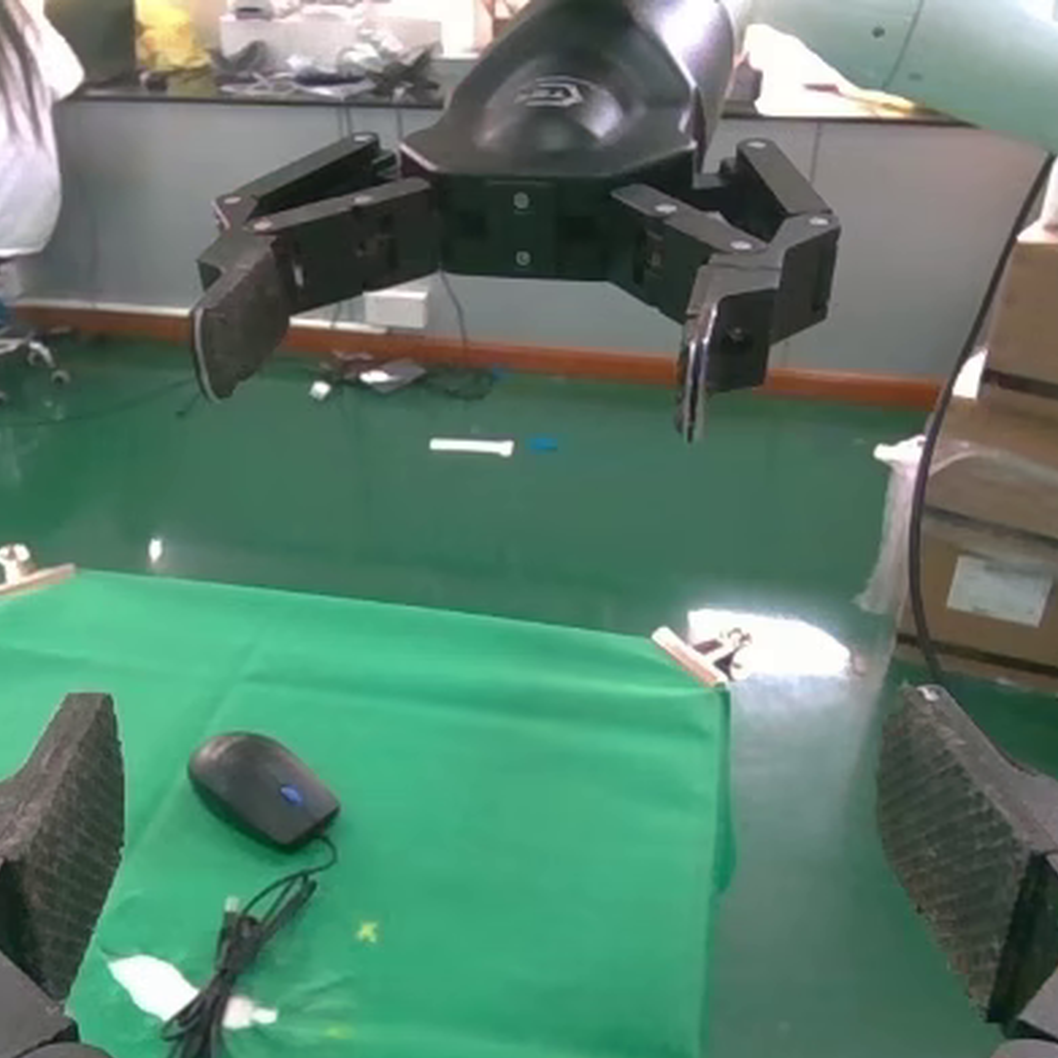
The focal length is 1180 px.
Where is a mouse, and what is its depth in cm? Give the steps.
Position in the image: (263, 788)
Edge pixels: (203, 744), (320, 832)
Apparent span = √((320 − 203)² + (832 − 744)²) = 146 px
Actual span ≈ 9.2 cm
Depth = focal length × actual span ÷ apparent span = 1180 × 9.2 ÷ 146 = 74.4 cm
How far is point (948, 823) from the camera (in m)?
0.14
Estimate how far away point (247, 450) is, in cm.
278.2
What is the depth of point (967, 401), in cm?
174.9
